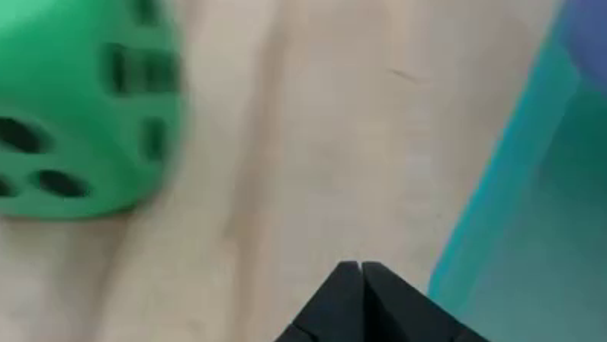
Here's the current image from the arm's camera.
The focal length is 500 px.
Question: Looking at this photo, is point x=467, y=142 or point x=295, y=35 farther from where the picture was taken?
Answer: Point x=295, y=35.

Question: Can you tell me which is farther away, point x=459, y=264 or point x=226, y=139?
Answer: Point x=226, y=139.

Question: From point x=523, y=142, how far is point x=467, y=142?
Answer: About 2.1 cm.

